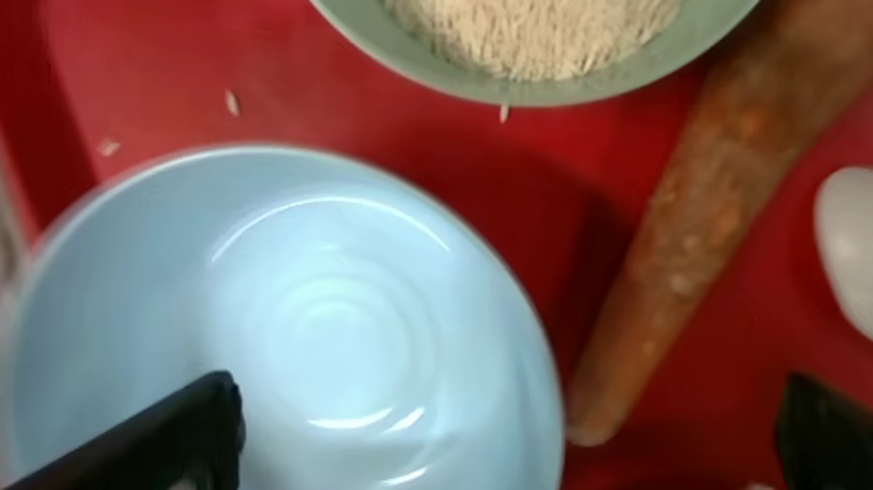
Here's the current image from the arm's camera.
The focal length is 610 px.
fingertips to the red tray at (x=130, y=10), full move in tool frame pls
left: 109 millimeters, up: 42 millimeters, forward: 106 millimeters
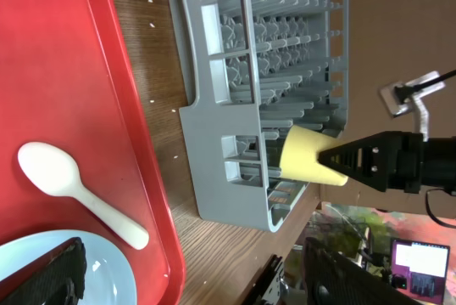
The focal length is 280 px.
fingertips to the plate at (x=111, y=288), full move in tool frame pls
left: 81 millimeters, down: 161 millimeters, forward: 109 millimeters
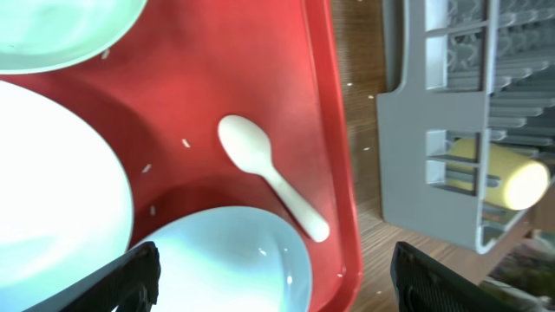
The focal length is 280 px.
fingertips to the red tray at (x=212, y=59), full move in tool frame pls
left: 45 millimeters, up: 47 millimeters, forward: 134 millimeters
